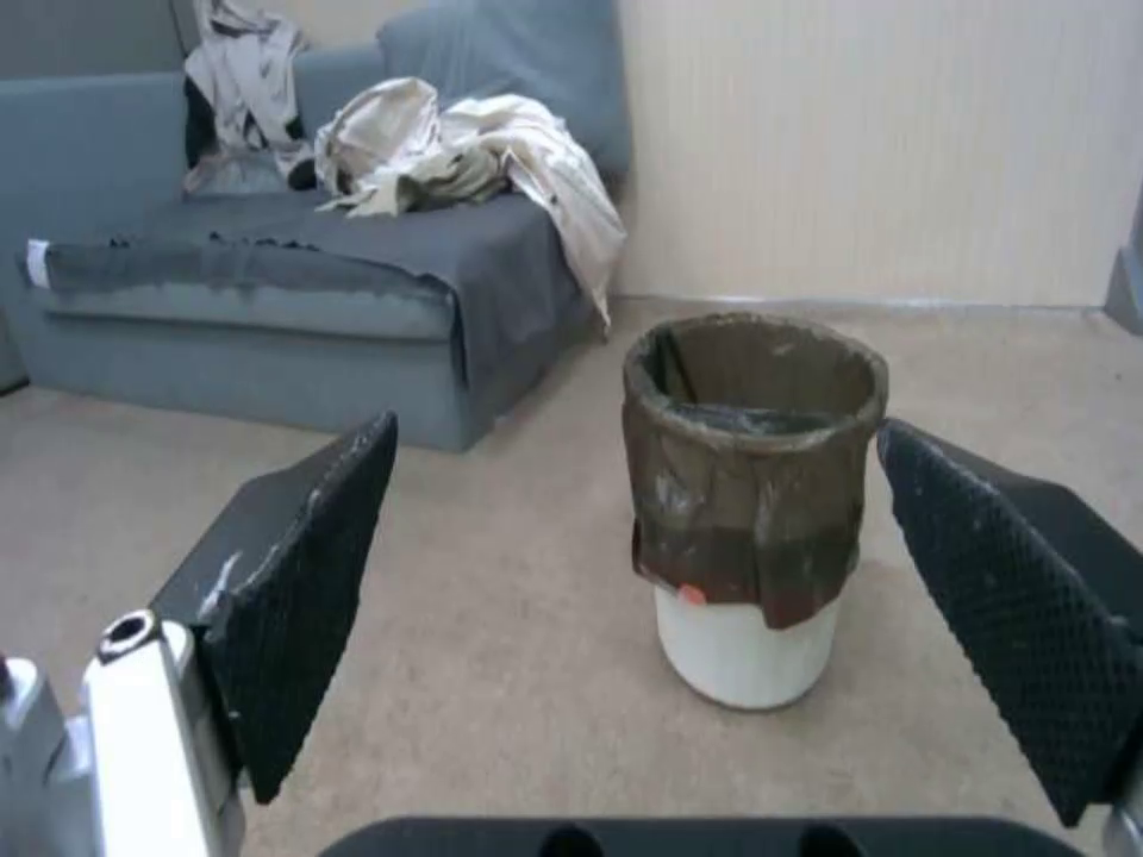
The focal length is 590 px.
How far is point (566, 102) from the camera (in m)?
1.367
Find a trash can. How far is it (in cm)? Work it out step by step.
Pixel: (750, 501)
Endpoints: (632, 492), (860, 527)
Apparent size = sqrt((860 - 632)^2 + (527 - 492)^2) = 231 px
Real size ≈ 21.1 cm
Depth = focal length * real size / apparent size = 590 * 21.1 / 231 = 53.9 cm
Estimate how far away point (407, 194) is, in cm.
120.5
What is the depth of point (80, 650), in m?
0.738
